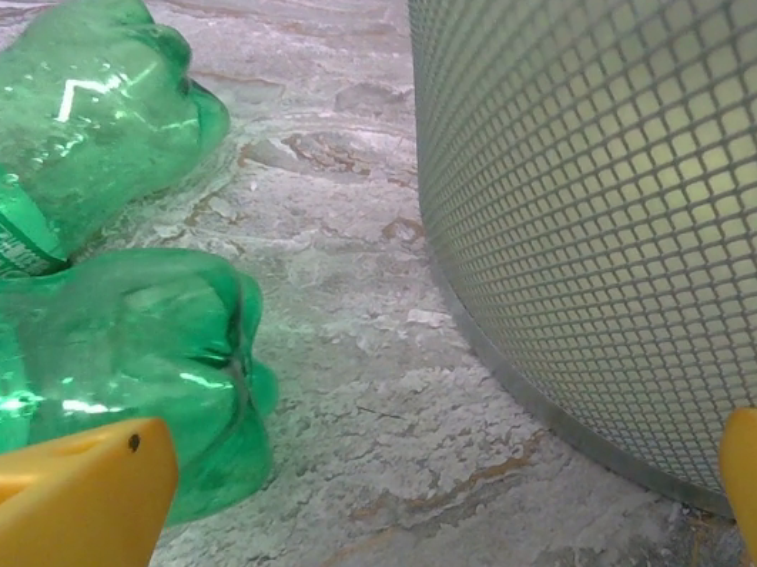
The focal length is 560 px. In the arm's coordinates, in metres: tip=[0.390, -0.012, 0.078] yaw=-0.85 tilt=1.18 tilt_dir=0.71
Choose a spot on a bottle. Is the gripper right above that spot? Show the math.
Bottle: pixel (96, 117)
Going straight down, the gripper lands at: (440, 535)
Gap right in the picture ≈ -0.097 m
Gap up in the picture ≈ 0.092 m
Picture right, in the arm's axes = (cos(yaw), sin(yaw)) = (cos(-0.85), sin(-0.85)) = (0.660, -0.751)
Picture up, in the arm's axes = (-sin(yaw), cos(yaw)) = (0.751, 0.660)
Move = gap right · picture right + gap up · picture up = -0.097 · (0.660, -0.751) + 0.092 · (0.751, 0.660) = (0.005, 0.134) m
Goal = tip + move = (0.390, -0.012) + (0.005, 0.134) = (0.395, 0.122) m
Distance to move = √(0.005² + 0.134²) = 0.134 m
Lined up (within 0.02 m)? 0.134 ≥ 0.02, so no
